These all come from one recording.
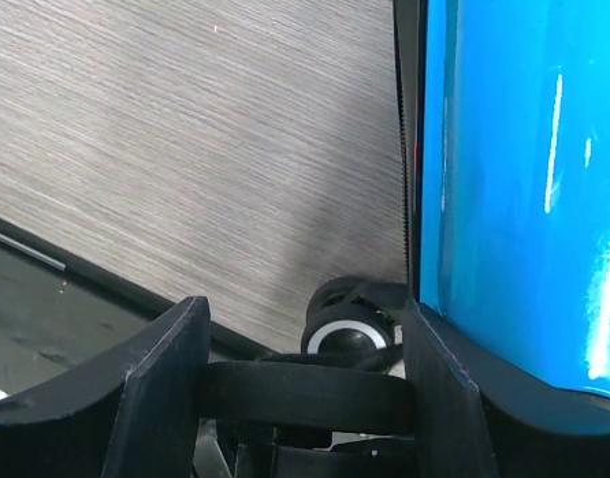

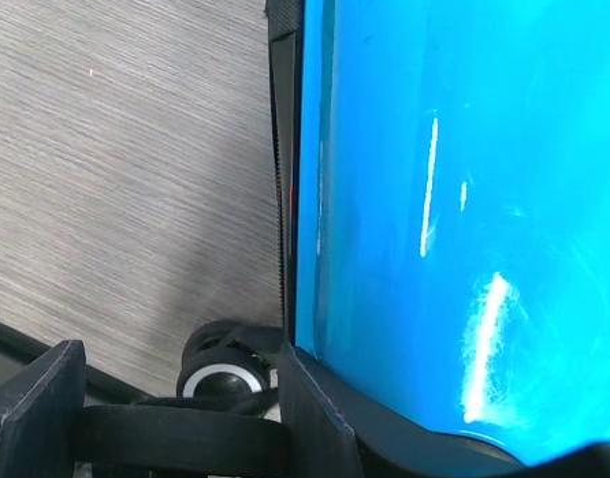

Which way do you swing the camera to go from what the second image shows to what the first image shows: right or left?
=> left
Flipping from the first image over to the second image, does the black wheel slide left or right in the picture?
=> left
